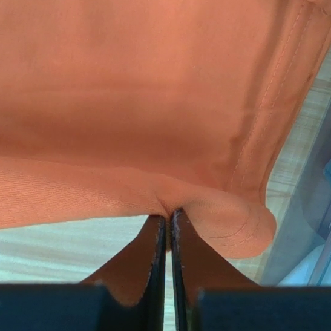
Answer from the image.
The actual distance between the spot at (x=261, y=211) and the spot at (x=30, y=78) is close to 13.5 cm.
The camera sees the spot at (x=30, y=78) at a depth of 18.7 cm.
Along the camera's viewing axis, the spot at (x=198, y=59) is 19.2 cm out.
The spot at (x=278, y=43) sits 19.2 cm from the camera.
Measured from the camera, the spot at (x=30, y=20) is 17.7 cm away.
